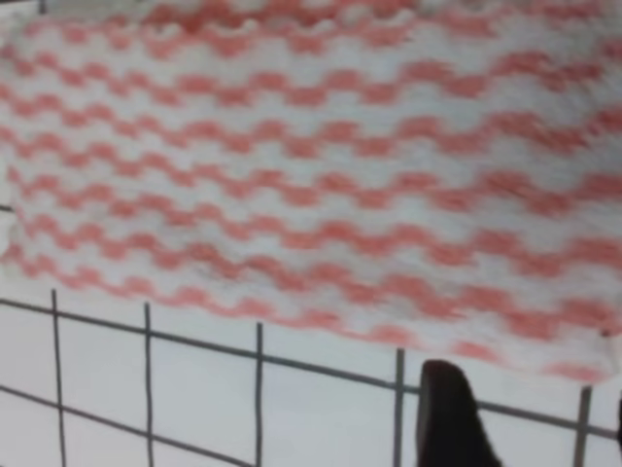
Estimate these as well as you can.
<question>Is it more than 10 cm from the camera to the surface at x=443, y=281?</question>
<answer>yes</answer>
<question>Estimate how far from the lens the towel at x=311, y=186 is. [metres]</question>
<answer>approx. 0.165 m</answer>
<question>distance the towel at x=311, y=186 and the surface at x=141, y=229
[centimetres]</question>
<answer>approx. 7.1 cm</answer>
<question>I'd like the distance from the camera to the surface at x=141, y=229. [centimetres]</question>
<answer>approx. 20.4 cm</answer>
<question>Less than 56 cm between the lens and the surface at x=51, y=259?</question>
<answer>yes</answer>
